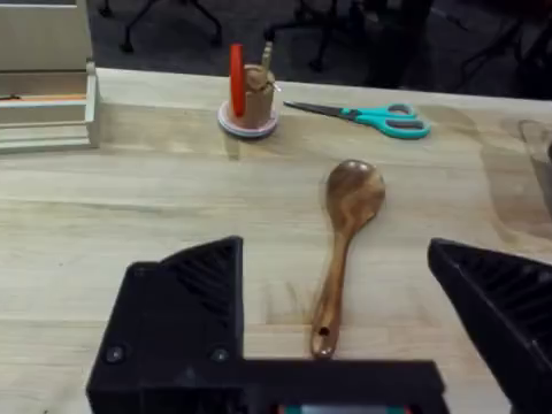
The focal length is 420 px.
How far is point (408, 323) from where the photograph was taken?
1.360 ft

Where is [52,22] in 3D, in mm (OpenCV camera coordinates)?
(-272, -224, 491)

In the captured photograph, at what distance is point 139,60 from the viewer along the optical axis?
2.23 metres

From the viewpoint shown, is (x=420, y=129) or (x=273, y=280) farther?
(x=420, y=129)

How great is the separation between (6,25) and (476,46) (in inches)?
123.60

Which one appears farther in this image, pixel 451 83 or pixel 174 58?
pixel 451 83

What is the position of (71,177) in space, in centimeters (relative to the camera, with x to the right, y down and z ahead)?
(-23.5, -3.4, 46.6)

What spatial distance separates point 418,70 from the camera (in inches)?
103.75

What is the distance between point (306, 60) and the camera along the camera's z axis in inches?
98.12

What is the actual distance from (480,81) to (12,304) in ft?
9.37

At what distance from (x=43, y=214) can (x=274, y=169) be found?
0.881 feet

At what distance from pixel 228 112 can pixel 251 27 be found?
2349 millimetres

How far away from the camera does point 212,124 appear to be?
566 millimetres

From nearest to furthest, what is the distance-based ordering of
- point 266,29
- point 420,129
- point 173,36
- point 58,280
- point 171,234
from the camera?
point 58,280
point 171,234
point 420,129
point 173,36
point 266,29

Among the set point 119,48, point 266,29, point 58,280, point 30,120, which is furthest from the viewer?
point 266,29

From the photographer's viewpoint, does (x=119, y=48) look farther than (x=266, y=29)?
No

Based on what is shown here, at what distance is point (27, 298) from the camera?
365mm

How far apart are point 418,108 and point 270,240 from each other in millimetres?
364

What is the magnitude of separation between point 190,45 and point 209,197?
86.26 inches

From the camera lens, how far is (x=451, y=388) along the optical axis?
380 mm

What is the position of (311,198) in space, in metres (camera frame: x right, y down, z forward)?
(0.041, -0.010, 0.502)

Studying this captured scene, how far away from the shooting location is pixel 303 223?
0.47 m

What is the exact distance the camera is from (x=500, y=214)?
53.5 centimetres
